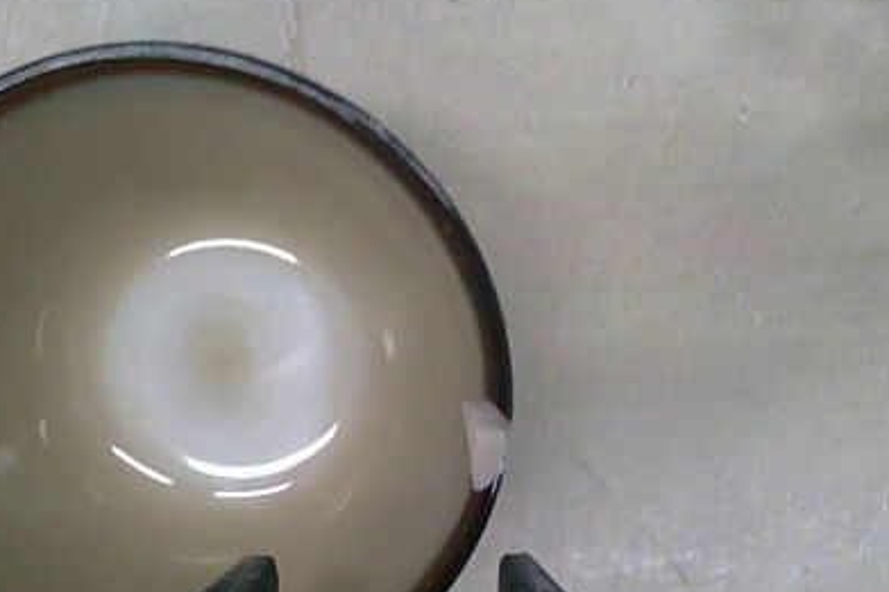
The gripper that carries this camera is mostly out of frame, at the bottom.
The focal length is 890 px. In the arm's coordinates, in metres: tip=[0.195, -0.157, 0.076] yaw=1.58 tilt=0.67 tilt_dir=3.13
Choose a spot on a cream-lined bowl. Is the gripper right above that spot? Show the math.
Cream-lined bowl: at (164, 327)
Spot straight below the gripper: (388, 553)
Offset right in the picture ~ -0.052 m
Offset up in the picture ~ 0.038 m
Picture right, in the arm's axes = (cos(yaw), sin(yaw)) = (cos(1.58), sin(1.58)) = (-0.009, 1.000)
Picture up, in the arm's axes = (-sin(yaw), cos(yaw)) = (-1.000, -0.009)
Move = offset right * picture right + offset up * picture up = -0.052 * (-0.009, 1.000) + 0.038 * (-1.000, -0.009) = (-0.038, -0.052) m
Target = tip + move = (0.195, -0.157) + (-0.038, -0.052) = (0.157, -0.209) m
Distance to move = sqrt((-0.038)**2 + (-0.052)**2) = 0.064 m
Lined up (within 0.02 m)? 0.064 >= 0.02, so no
